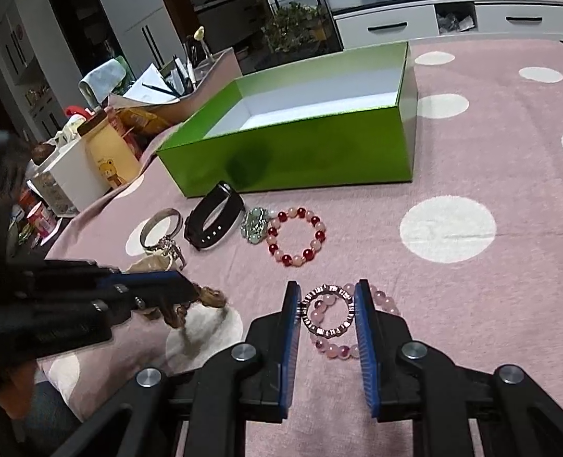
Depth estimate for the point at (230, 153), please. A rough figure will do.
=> 12 in
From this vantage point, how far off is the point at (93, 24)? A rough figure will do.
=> 120 in
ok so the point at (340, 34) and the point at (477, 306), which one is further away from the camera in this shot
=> the point at (340, 34)
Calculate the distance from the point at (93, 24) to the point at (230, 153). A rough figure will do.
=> 178 in
